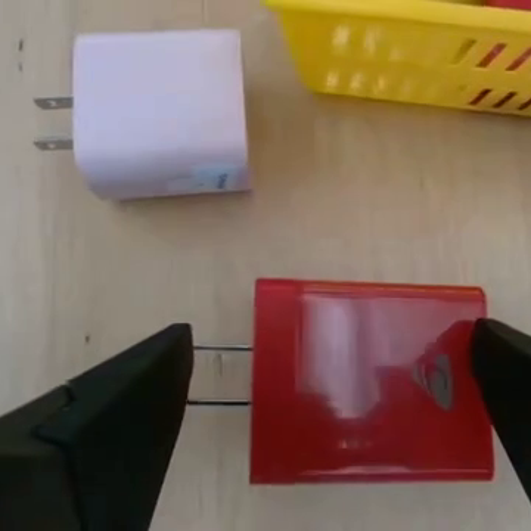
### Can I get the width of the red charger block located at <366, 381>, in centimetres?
4.8 cm.

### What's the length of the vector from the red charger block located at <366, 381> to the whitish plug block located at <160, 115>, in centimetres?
7.7 cm.

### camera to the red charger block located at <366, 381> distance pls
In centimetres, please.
10.3 cm.

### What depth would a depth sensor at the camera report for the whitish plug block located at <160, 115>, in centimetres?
11.2 cm.

